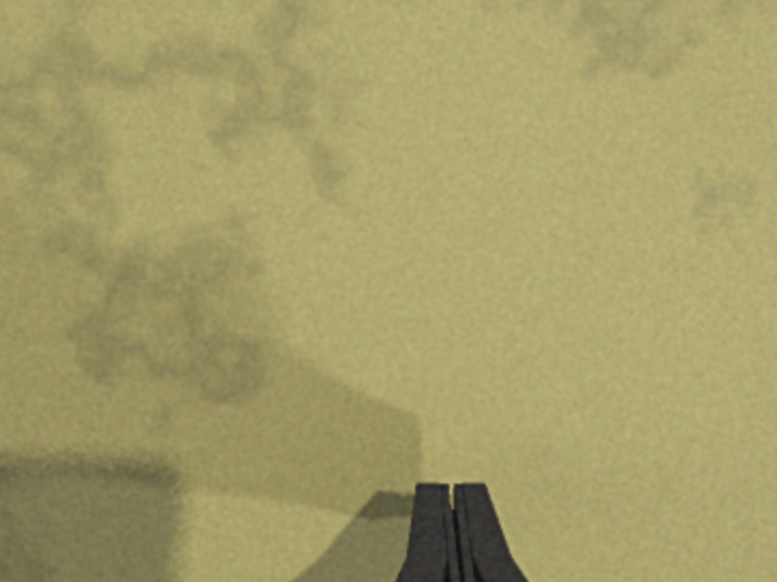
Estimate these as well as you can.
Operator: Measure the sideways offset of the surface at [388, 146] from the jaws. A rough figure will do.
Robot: Left: 1 centimeter.
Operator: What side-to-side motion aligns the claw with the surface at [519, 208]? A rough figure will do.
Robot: Right: 1 centimeter.
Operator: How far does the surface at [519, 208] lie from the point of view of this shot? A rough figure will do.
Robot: 11 centimeters.
